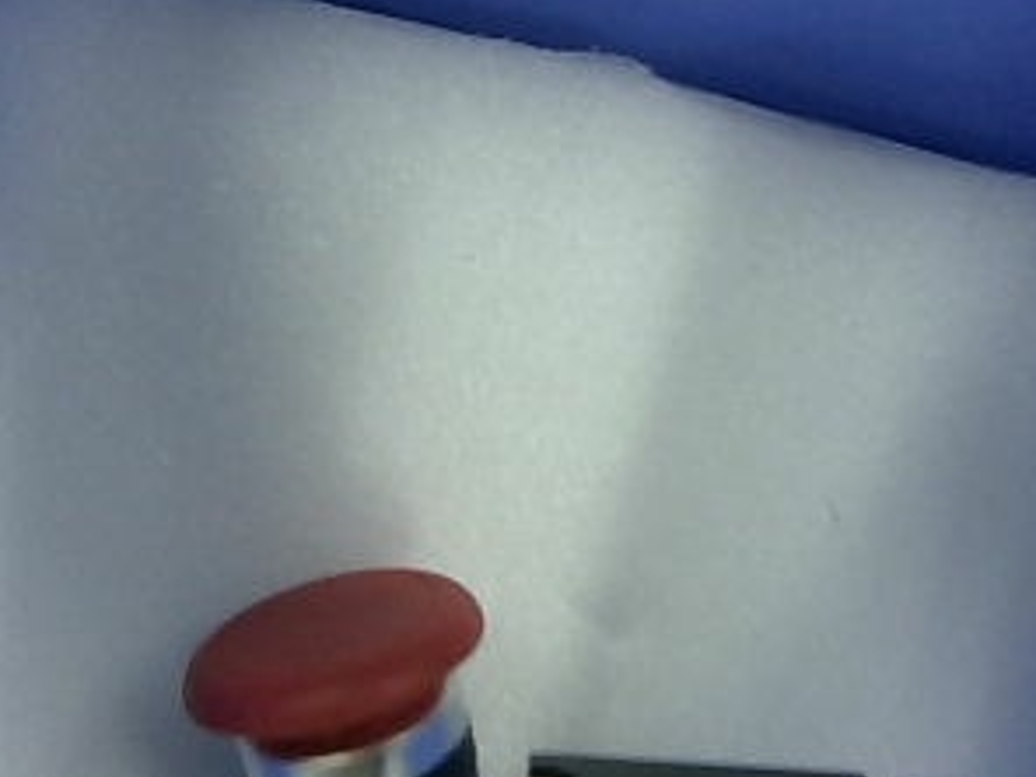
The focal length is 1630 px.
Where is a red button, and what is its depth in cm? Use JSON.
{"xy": [337, 663], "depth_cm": 19.8}
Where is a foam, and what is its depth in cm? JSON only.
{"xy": [299, 288], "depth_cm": 22.0}
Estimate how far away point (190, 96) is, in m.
0.214
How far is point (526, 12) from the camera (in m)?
0.216
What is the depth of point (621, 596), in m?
0.233
